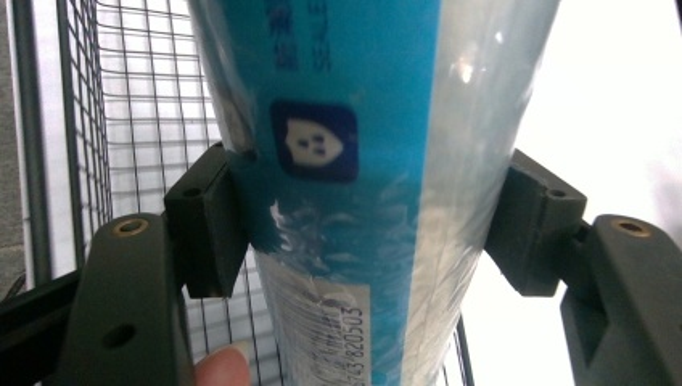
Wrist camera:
1. What's the z-distance of pixel 449,211 from the camera?
72mm.
2. depth from camera for the roll at 362,184
65mm.
3. How far is pixel 502,367 from me, looking through this camera?
281mm.
